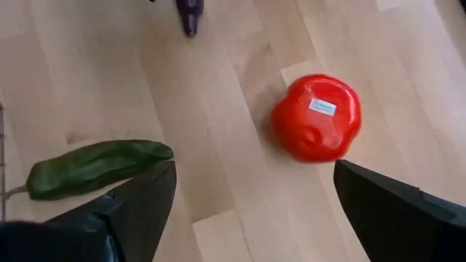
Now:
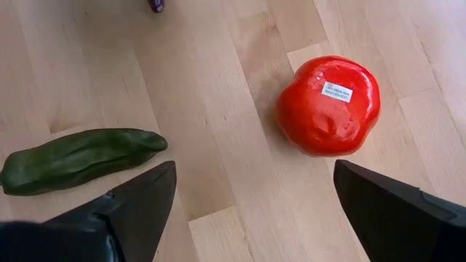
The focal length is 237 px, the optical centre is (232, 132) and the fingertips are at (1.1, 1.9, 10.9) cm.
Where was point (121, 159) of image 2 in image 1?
[132, 167]
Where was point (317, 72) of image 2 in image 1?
[305, 89]
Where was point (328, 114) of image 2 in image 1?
[314, 126]
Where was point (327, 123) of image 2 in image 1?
[314, 134]
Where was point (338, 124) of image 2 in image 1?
[324, 134]
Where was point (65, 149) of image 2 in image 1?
[82, 159]
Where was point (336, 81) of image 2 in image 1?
[322, 97]
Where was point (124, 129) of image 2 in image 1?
[134, 140]
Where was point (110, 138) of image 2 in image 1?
[121, 149]
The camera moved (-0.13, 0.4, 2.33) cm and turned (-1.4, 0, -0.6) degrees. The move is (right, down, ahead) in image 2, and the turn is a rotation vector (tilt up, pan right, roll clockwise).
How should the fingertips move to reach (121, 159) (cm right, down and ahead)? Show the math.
In image 1: (132, 167)
Lens distortion: small
With the camera's turn undone = (132, 167) rotated by (1.4, 0, 0.6) degrees = (132, 160)
Disparity in x = 132 - 121 = 11 px
Pixels from centre = 132 - 232 = -100 px
Depth = (focal length * move right - pixels from centre * move ahead) / disparity = (237 * (-0.13) - (-100) * 2.33) / 11 = (-30.81 - (-233)) / 11 = 202.19 / 11 = 18.4 cm
Right of the camera = (x - centre x) * depth / focal length = (121 - 232) * 18.4 / 237 = -8.6 cm
Down from the camera = (y - centre y) * depth / focal length = (159 - 132) * 18.4 / 237 = 2.1 cm
From the fingertips = (right, down, depth) - fingertips = (-8.6, 2.1, 18.4) - (1.1, 1.9, 10.9) = (-9.7, 0.2, 7.5) cm
Is that point where the fingertips would close? no
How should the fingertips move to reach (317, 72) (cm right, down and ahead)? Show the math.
In image 1: (305, 89)
Lens distortion: small
With the camera's turn undone = (305, 89) rotated by (1.4, 0, 0.6) degrees = (306, 84)
Disparity in y = 84 - 72 = 12 px
Pixels from centre = 84 - 132 = -48 px
Depth = (focal length * move down - pixels from centre * move ahead) / disparity = (237 * 0.4 - (-48) * 2.33) / 12 = (94.8 - (-111.84)) / 12 = 206.64 / 12 = 17.2 cm
Right of the camera = (x - centre x) * depth / focal length = (317 - 232) * 17.2 / 237 = 6.2 cm
Down from the camera = (y - centre y) * depth / focal length = (72 - 132) * 17.2 / 237 = -4.4 cm
From the fingertips = (right, down, depth) - fingertips = (6.2, -4.4, 17.2) - (1.1, 1.9, 10.9) = (5.1, -6.3, 6.3) cm
Is that point where the fingertips would close? no
